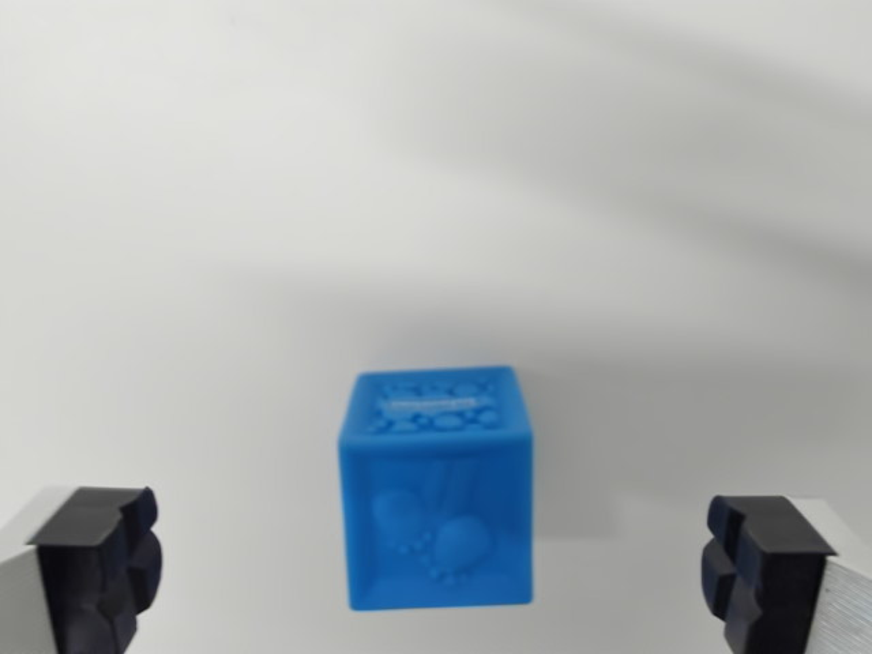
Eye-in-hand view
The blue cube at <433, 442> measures 5 cm across.
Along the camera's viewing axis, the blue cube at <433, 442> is 18 cm out.
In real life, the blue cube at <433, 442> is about 7 cm long.
